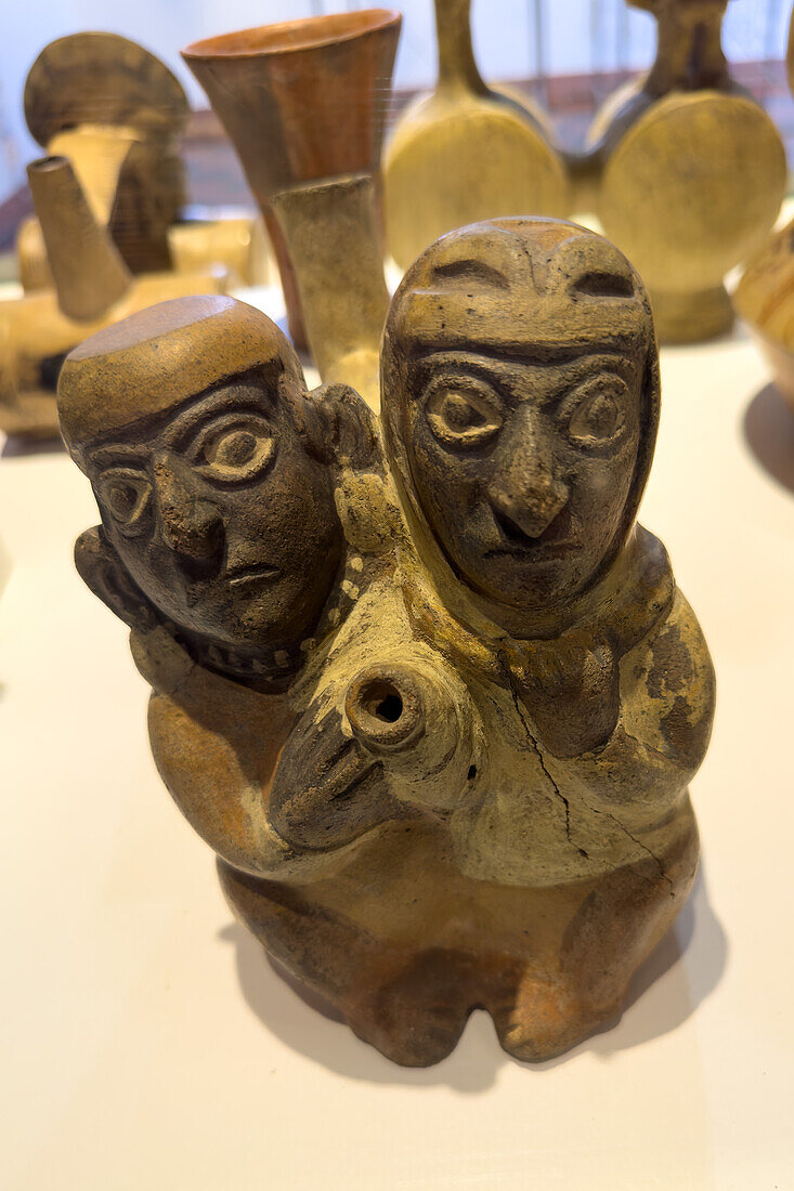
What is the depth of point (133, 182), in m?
0.650
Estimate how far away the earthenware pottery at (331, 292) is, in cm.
29.8
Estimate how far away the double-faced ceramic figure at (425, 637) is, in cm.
21.2
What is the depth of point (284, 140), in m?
0.499
